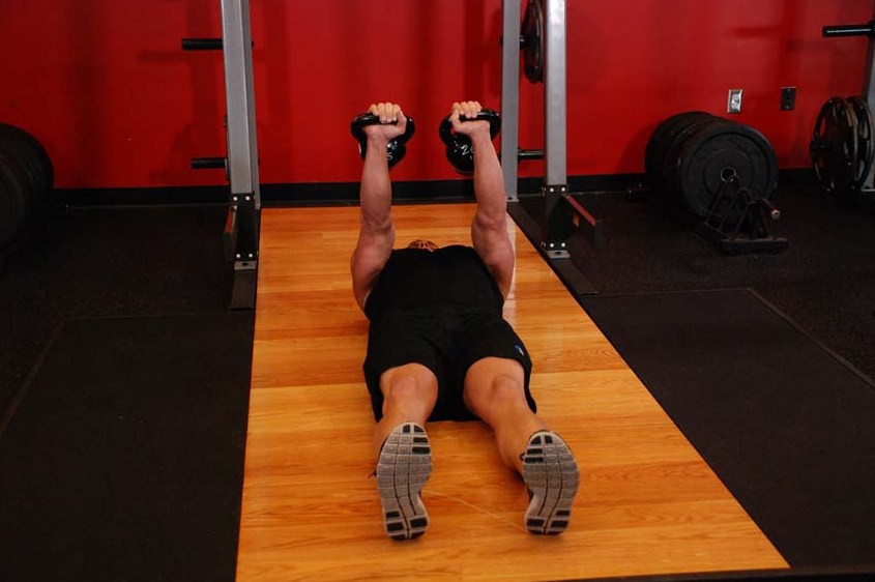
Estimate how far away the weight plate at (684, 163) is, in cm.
400.0
